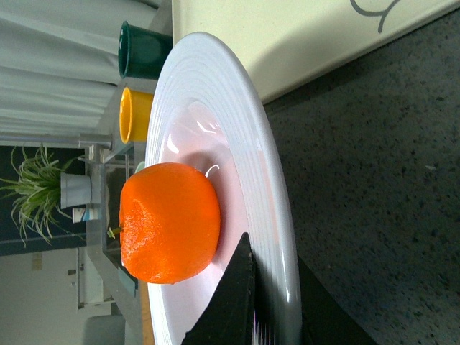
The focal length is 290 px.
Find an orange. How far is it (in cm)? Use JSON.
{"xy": [169, 213], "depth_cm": 14.9}
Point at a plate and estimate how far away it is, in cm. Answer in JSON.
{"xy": [208, 125], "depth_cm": 16.1}
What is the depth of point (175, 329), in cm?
19.8
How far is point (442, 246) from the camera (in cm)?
12.8
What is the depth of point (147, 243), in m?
0.147
